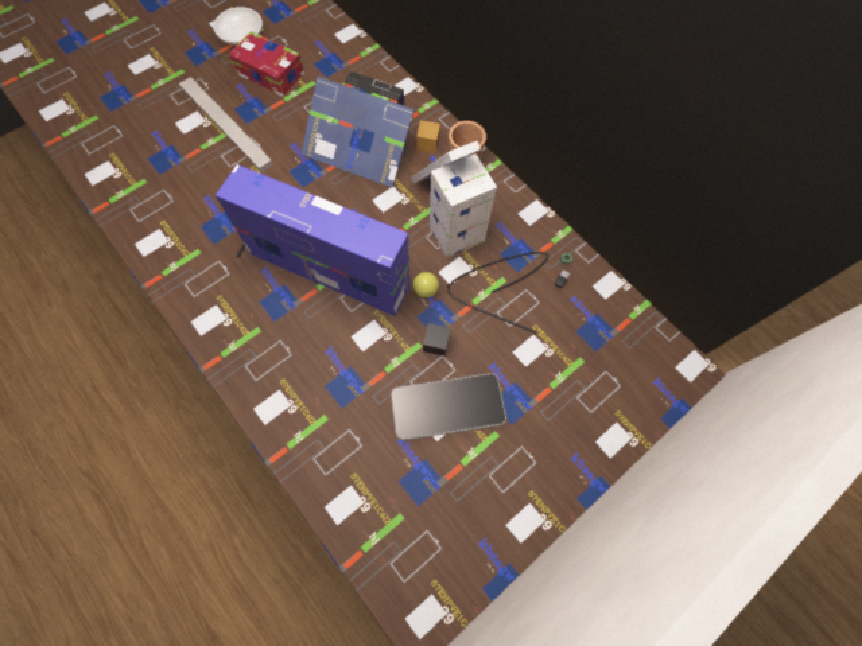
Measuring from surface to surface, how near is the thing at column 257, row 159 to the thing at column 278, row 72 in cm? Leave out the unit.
7
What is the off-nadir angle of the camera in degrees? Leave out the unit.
21
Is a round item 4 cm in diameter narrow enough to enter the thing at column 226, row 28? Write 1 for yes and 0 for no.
1
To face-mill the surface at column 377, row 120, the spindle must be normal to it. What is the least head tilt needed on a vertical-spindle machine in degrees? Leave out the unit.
42
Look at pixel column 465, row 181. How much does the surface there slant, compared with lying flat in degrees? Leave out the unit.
0
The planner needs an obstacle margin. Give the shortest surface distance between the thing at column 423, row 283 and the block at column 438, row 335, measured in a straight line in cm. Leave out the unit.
5
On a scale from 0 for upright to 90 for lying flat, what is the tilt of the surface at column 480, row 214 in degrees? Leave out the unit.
0
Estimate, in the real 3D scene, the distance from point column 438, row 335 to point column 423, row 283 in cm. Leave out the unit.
9
